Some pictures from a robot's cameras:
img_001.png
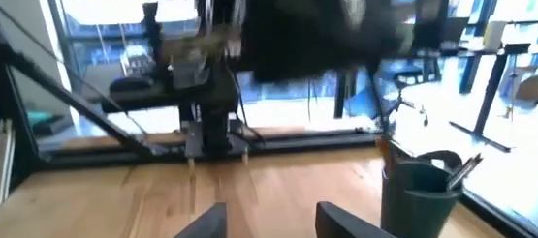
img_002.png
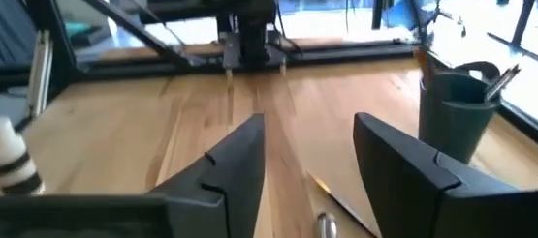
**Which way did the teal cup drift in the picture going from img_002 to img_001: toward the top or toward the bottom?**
Toward the bottom.

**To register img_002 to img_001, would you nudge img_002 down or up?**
Down.

